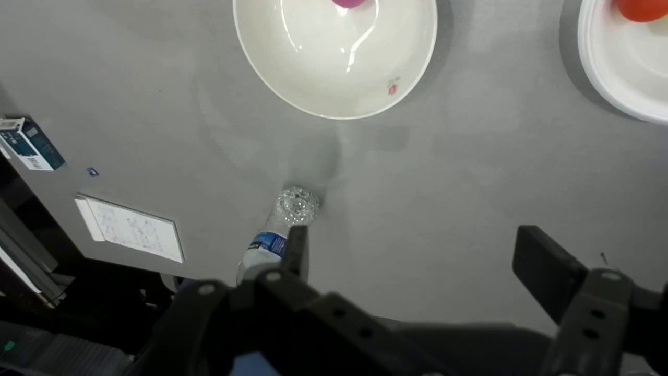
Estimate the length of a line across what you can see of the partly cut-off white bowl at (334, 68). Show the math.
True span ~ 16.9 cm
Edges: (248, 59), (429, 59)
Span in the image = 429 - 248 = 181 px
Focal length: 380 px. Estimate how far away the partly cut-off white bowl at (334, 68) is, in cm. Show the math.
Depth = focal length * true span / span in the image = 380 * 16.9 / 181 = 35.5 cm
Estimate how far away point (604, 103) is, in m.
0.37
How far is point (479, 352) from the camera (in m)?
0.09
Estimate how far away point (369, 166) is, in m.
0.51
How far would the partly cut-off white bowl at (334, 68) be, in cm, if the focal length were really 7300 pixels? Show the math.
Depth = focal length * true span / span in the image = 7300 * 16.9 / 181 = 681.6 cm
